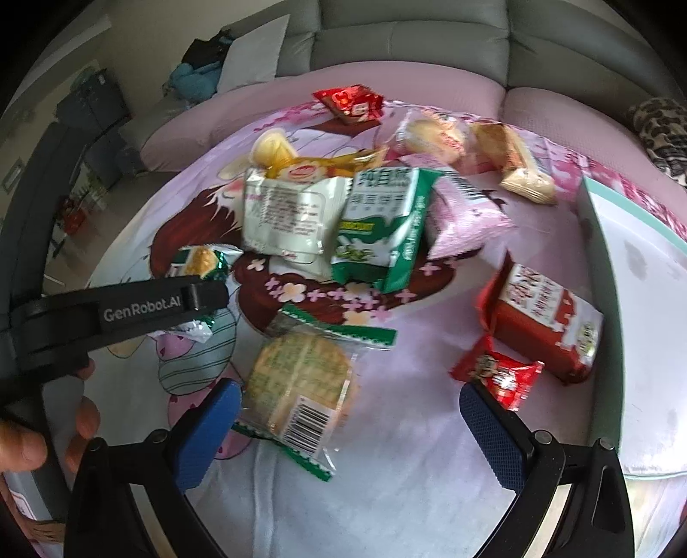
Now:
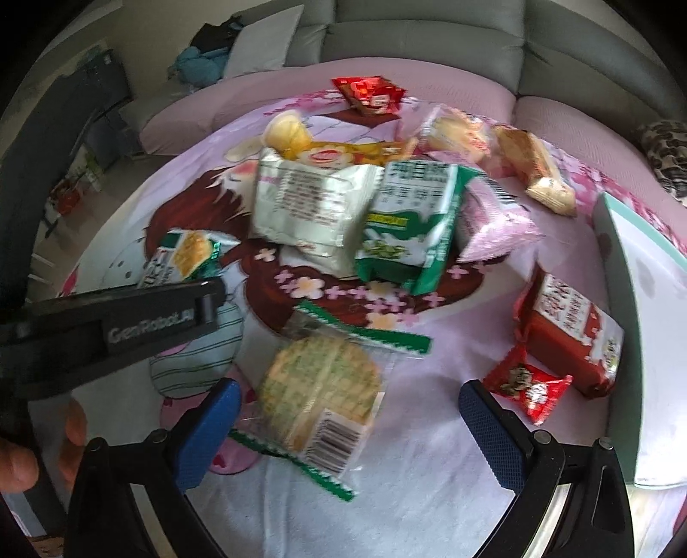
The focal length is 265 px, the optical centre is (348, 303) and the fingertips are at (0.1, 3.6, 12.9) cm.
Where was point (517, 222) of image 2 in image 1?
[486, 216]
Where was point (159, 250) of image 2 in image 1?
[171, 266]
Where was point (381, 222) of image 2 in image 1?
[350, 228]
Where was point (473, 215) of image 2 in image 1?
[439, 214]
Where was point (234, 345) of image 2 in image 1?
[229, 346]
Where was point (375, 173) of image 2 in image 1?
[344, 184]
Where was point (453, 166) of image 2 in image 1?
[414, 170]
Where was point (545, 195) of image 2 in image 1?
[521, 187]
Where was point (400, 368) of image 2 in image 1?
[369, 359]
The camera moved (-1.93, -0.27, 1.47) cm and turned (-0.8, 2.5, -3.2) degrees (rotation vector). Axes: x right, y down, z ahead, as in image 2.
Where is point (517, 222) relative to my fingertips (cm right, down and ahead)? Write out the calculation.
Same point in image 1: (486, 216)
Lens distortion: too large to triangulate
Depth ≈ 12.8 cm
Right of the camera ≈ 10.0 cm
Down from the camera ≈ -4.8 cm
From the fingertips = (right, down, depth) - fingertips = (10.0, -4.8, 12.8) - (0.1, 3.6, 12.9) = (9.9, -8.4, -0.1) cm
If I closed now, would that point be between the fingertips? no
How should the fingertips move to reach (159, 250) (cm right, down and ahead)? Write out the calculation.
Same point in image 1: (171, 266)
Lens distortion: too large to triangulate
Depth ≈ 14.3 cm
Right of the camera ≈ -12.8 cm
Down from the camera ≈ -3.6 cm
From the fingertips = (right, down, depth) - fingertips = (-12.8, -3.6, 14.3) - (0.1, 3.6, 12.9) = (-12.9, -7.2, 1.4) cm
If I closed now, would that point be between the fingertips? no
